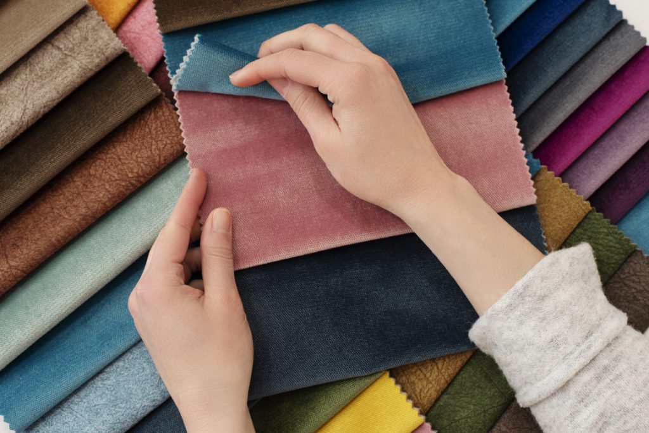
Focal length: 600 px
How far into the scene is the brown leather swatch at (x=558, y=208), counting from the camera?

0.417 m

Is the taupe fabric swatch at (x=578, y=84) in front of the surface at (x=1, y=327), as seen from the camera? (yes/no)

no

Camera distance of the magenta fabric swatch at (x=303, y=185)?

0.381 m

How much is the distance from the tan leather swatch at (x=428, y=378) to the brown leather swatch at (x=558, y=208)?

0.147 m

